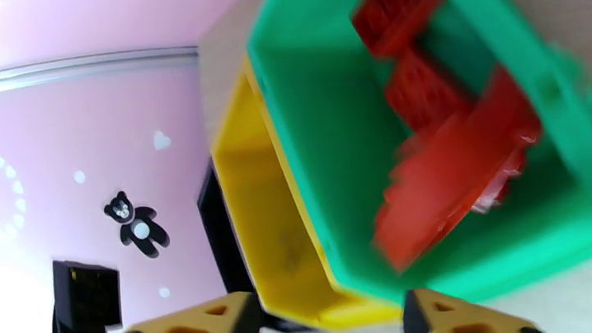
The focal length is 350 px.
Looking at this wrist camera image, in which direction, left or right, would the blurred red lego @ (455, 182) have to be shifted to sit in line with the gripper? left
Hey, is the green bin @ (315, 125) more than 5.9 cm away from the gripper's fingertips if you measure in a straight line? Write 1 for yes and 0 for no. 1
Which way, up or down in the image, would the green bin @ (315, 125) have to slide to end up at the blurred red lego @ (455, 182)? down
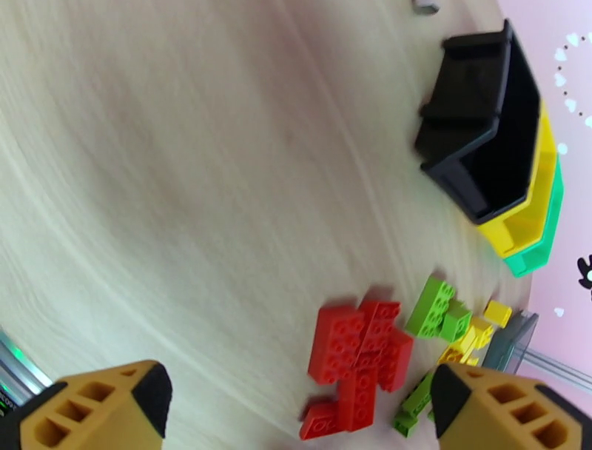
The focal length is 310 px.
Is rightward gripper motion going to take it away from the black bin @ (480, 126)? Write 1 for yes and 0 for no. 0
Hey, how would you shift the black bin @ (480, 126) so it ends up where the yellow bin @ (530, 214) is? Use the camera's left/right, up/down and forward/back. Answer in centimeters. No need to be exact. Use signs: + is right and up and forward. [18, -6, 13]
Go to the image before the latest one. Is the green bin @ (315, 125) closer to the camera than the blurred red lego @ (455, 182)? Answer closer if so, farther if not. farther
